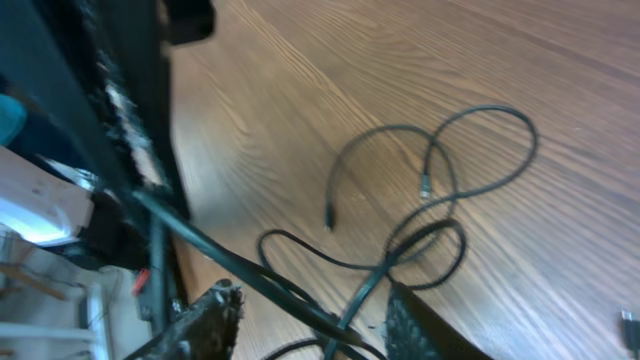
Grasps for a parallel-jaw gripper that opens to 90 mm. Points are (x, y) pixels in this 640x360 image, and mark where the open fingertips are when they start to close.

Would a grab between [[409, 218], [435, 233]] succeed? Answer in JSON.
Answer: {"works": false, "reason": "slips"}

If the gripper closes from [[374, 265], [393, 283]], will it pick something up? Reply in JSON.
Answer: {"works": true}

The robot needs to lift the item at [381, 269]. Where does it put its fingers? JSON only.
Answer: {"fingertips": [[374, 261], [398, 281]]}

